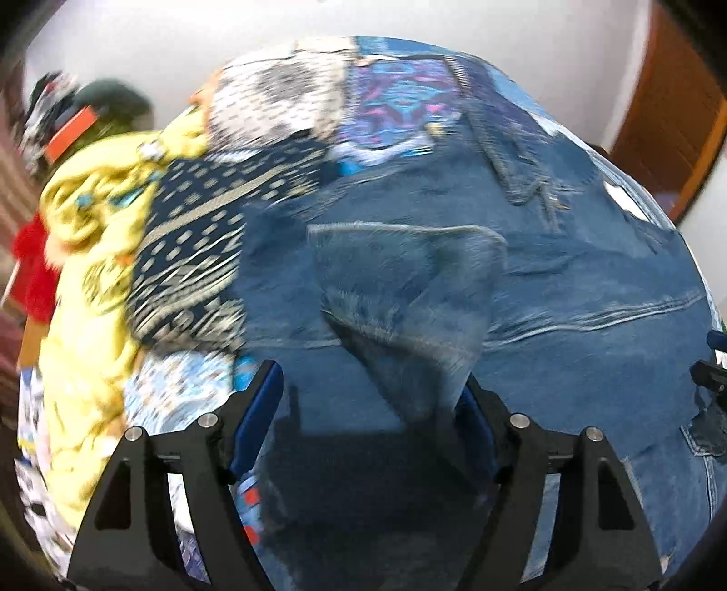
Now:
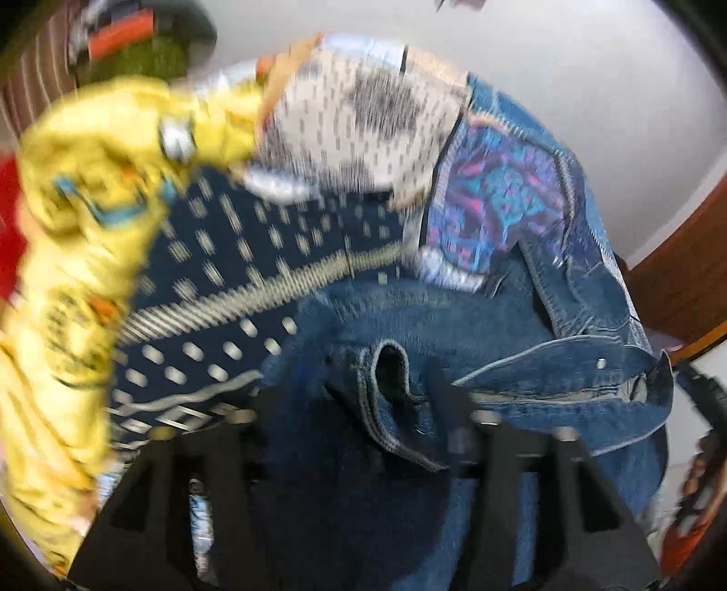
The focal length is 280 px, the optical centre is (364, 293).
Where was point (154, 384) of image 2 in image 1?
[159, 262]
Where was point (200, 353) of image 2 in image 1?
[188, 234]
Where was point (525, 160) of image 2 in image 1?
[414, 70]
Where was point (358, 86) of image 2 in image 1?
[262, 79]
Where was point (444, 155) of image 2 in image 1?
[348, 95]
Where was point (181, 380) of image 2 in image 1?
[175, 254]
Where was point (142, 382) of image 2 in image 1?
[151, 264]
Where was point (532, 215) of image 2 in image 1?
[428, 99]
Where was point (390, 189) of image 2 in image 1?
[310, 130]
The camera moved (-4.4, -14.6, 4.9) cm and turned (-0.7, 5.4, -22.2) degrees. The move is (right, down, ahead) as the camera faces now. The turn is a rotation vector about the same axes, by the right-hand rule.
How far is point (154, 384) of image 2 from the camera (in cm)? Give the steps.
In image 1: (159, 262)
Lens distortion: too large to triangulate
Estimated depth ≈ 12.1 cm
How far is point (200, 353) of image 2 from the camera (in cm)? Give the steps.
In image 1: (188, 234)
Lens distortion: too large to triangulate
Estimated depth ≈ 14.3 cm
